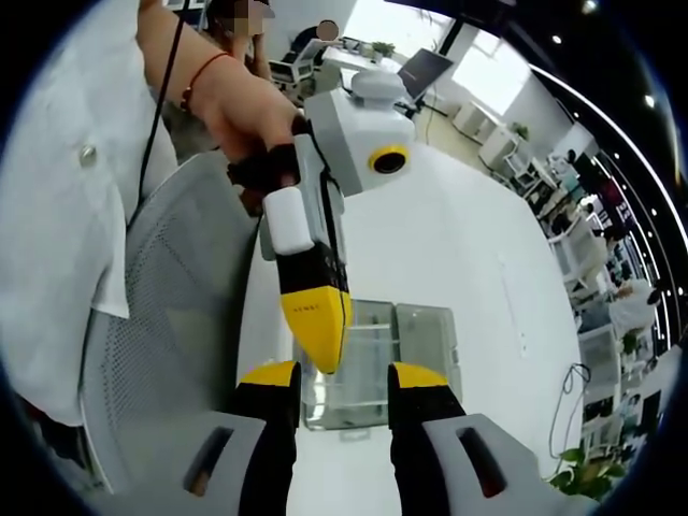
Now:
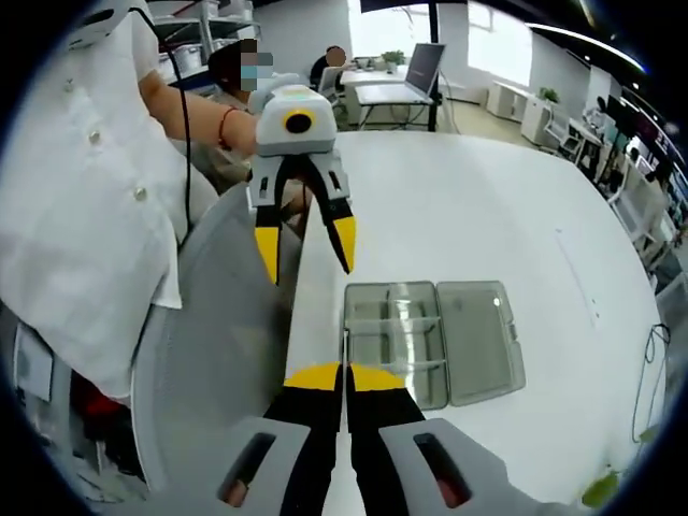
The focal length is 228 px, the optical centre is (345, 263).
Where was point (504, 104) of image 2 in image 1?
[471, 124]
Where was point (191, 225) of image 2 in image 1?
[143, 198]
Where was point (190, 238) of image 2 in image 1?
[140, 215]
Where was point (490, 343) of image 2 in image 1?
[435, 365]
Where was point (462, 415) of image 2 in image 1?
hidden
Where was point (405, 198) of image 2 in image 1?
[369, 202]
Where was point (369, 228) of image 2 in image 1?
hidden
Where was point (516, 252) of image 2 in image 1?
[464, 279]
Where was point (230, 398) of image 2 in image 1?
[183, 412]
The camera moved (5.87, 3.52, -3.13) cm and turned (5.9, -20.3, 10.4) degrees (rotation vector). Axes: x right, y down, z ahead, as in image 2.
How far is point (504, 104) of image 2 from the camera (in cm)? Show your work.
Same point in image 1: (471, 124)
Lens distortion: too large to triangulate
Estimated depth ≈ 266.8 cm
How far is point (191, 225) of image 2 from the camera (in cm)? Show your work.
Same point in image 1: (143, 198)
Lens distortion: too large to triangulate
Estimated depth ≈ 23.9 cm
